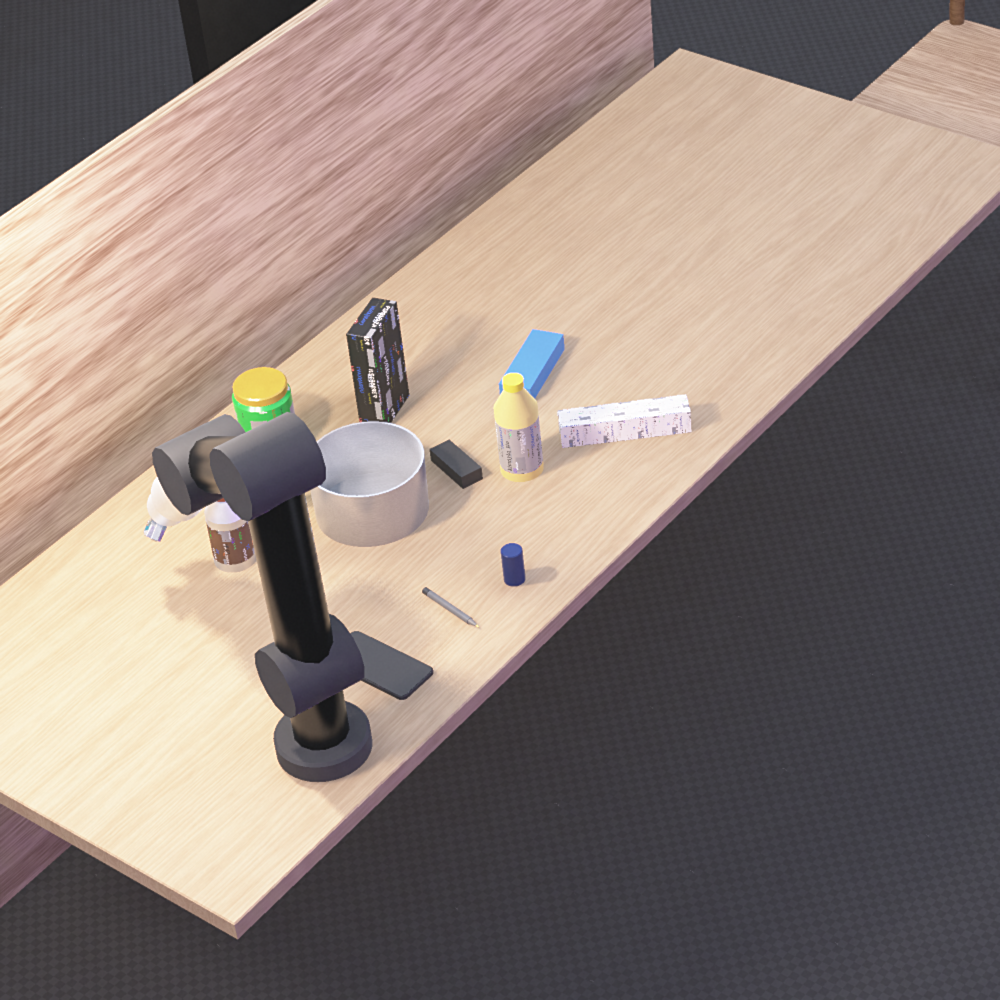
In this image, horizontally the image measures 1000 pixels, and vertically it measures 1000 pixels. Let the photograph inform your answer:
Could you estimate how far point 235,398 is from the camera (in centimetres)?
394.1

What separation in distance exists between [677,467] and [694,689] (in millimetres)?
648

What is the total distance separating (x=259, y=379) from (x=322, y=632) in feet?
2.20

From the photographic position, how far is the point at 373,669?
11.954ft

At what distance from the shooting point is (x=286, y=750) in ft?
11.49

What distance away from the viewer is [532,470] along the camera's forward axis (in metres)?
3.92

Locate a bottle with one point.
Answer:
(229, 538)

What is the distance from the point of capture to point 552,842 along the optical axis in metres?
4.23

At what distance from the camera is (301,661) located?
133.78 inches

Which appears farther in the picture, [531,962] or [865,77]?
[865,77]

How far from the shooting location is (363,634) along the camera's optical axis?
3.70 meters

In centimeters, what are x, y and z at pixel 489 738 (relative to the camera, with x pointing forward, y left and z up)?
(441.7, 1.7, -38.9)

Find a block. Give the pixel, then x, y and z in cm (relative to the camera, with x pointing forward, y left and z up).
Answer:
(536, 359), at (410.8, -5.5, 21.3)

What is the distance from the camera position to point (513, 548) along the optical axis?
373.6 centimetres

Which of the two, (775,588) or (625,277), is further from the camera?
(775,588)

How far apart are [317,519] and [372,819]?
25.08 inches

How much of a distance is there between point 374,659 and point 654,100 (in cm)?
144.8

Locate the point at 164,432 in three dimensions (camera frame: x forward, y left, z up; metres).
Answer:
(4.142, 0.513, 0.103)

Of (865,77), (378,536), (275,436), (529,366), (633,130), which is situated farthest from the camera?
(865,77)
